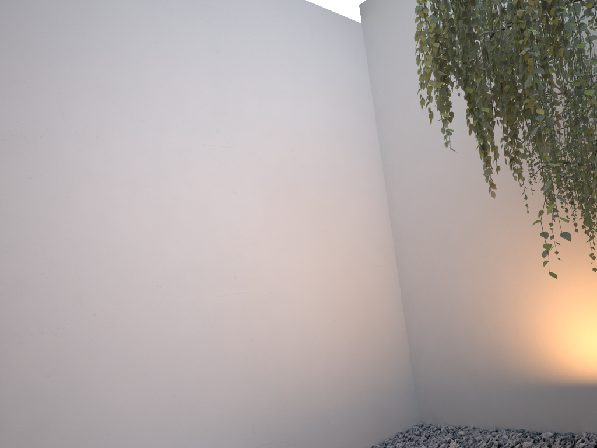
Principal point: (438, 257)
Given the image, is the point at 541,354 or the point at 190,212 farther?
the point at 541,354

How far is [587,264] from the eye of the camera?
2852 millimetres

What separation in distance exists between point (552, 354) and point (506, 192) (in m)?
1.07

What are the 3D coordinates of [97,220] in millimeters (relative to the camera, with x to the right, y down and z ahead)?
(-1626, -174, 2347)

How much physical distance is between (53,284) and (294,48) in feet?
6.94

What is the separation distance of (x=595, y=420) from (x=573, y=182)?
155 centimetres

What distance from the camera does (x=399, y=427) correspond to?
3592mm

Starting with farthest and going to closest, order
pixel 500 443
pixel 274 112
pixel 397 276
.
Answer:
pixel 397 276 > pixel 274 112 > pixel 500 443

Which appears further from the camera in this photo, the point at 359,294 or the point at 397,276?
the point at 397,276

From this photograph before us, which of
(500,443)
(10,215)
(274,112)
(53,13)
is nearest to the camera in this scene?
(10,215)

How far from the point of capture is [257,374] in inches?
111

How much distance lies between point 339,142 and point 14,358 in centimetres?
225

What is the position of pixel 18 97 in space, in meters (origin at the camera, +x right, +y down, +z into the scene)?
(-1.88, -0.71, 2.19)

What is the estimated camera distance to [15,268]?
6.85ft

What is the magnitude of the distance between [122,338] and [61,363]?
0.25 meters

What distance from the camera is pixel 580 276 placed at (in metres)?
2.89

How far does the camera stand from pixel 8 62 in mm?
2186

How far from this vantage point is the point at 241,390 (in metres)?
2.75

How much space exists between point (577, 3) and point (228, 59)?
241 centimetres

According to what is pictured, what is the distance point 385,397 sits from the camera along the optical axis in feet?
11.6

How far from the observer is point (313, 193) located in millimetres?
3345

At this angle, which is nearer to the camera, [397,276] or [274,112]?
[274,112]

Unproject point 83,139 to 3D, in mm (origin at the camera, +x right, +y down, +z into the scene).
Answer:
(-1709, -568, 2358)
